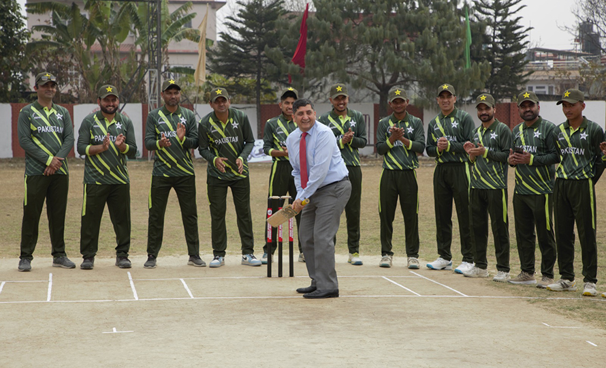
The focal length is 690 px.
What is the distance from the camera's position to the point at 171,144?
855 cm

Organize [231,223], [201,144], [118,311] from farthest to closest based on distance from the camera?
[231,223]
[201,144]
[118,311]

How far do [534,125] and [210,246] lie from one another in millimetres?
5283

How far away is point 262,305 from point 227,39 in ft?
96.7

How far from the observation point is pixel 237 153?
882cm

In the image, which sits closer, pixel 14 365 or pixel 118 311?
pixel 14 365

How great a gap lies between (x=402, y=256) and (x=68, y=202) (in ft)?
29.8

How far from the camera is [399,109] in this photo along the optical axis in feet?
28.6

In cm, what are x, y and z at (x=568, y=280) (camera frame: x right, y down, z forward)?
(278, 101, 723)

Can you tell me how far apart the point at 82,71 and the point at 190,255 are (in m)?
29.9

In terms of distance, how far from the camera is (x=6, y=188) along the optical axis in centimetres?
1880

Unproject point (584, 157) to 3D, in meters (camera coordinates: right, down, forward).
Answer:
(2.82, -0.26, 6.90)

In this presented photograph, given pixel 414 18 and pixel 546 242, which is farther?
pixel 414 18

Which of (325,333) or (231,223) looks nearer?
(325,333)

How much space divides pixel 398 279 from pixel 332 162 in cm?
187

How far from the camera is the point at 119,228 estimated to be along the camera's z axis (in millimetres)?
8492

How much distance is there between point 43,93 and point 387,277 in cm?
466

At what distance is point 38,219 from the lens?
8.41 metres

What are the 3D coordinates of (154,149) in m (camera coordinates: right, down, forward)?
(-1.84, -0.43, 8.52)

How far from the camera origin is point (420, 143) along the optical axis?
858 centimetres

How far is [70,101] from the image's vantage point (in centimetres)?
3872

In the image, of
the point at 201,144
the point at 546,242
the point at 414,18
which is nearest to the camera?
the point at 546,242

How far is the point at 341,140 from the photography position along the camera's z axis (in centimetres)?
862
